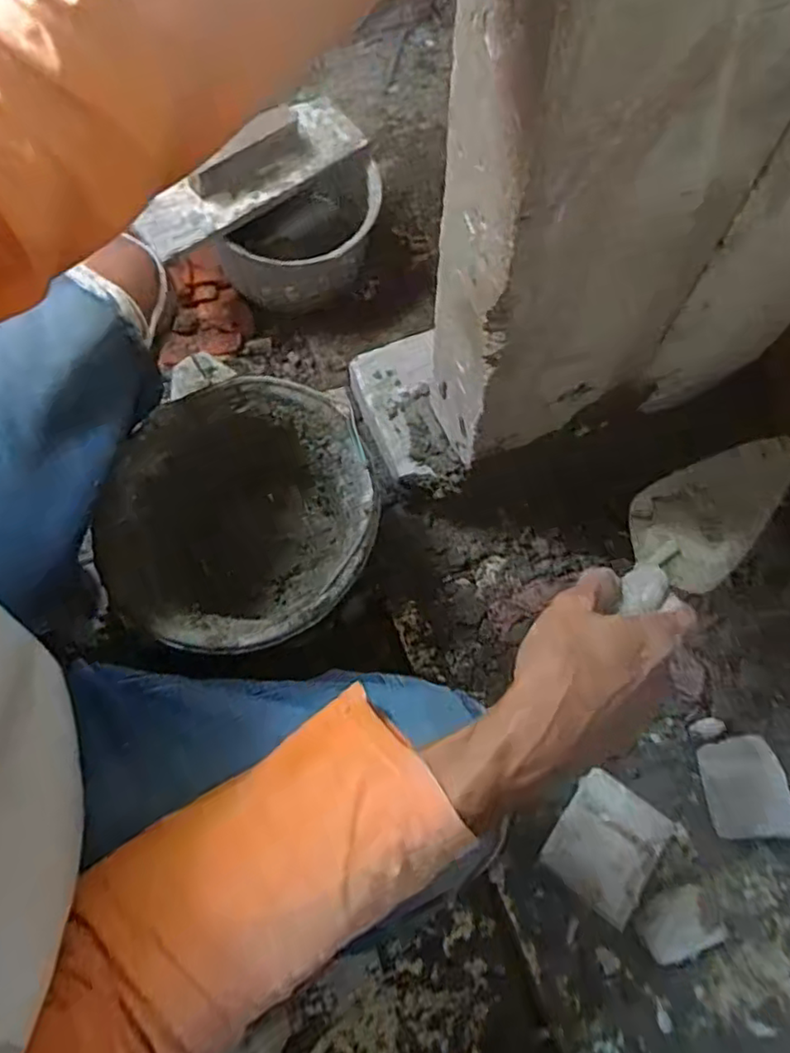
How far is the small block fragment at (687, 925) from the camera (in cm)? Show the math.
Edge pixels: (643, 945), (714, 906)
True size ≈ 7.5 cm
Size in the image = √((714 − 643)² + (945 − 906)²) = 81 px
Focal length ≈ 640 px
Distance from the camera = focal length × true size ÷ size in the image = 640 × 7.5 ÷ 81 = 59.3 cm
